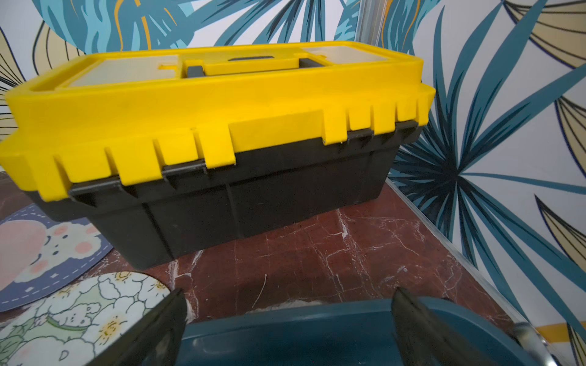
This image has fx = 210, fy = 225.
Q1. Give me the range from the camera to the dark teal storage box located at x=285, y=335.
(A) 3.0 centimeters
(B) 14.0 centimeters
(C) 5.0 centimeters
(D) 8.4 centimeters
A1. (B)

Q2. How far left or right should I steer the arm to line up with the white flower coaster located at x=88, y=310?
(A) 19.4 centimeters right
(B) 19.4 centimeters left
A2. (B)

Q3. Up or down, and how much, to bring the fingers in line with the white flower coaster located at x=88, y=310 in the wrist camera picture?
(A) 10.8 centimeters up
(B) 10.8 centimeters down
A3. (B)

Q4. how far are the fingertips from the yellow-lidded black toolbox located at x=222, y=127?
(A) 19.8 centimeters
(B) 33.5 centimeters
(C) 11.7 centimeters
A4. (C)

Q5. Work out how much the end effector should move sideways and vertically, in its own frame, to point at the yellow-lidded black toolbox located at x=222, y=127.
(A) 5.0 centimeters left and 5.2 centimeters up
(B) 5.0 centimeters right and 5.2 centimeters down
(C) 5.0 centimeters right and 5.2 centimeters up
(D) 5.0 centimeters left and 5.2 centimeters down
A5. (A)

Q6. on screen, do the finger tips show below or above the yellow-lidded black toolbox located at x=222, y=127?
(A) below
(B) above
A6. (A)

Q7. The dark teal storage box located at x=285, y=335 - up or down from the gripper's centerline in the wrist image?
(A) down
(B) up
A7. (A)

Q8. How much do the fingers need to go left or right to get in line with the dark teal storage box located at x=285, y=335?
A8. 0.2 centimeters left

